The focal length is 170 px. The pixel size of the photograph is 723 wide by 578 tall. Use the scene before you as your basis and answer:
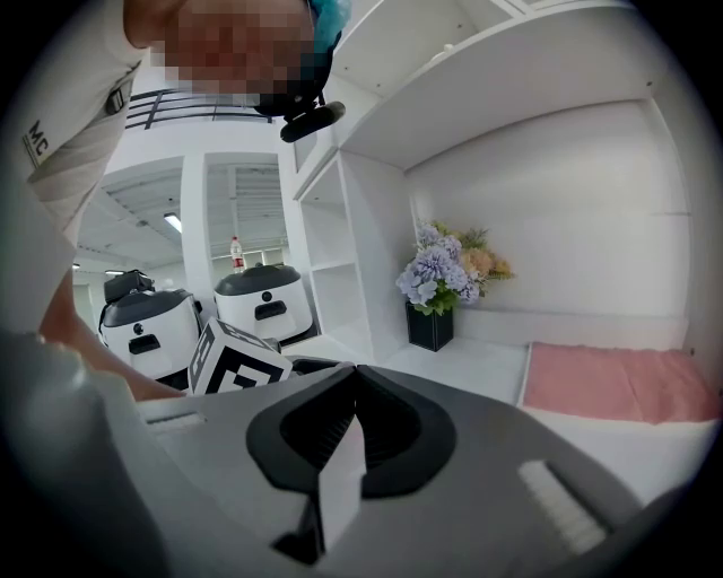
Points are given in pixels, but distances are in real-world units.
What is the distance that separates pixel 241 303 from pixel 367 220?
820mm

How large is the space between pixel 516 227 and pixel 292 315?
0.993 m

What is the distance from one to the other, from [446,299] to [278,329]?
843 mm

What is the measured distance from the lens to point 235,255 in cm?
96.4

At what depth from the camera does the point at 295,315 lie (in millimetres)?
907

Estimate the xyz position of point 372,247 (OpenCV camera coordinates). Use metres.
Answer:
(0.022, -0.081, 0.349)

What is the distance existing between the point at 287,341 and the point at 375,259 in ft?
2.435

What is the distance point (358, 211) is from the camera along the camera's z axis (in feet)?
1.089

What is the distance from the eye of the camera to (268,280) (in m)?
0.861

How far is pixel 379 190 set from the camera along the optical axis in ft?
1.177

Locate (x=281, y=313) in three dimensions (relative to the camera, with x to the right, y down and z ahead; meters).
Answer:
(-0.433, 0.145, 0.872)

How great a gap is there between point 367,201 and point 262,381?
35.6cm

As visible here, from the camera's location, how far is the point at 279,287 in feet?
2.885

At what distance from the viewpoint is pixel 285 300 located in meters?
0.886

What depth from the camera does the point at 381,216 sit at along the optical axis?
362 millimetres

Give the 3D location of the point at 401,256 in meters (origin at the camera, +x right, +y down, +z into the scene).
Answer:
(0.094, -0.071, 0.394)

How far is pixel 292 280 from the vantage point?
927mm
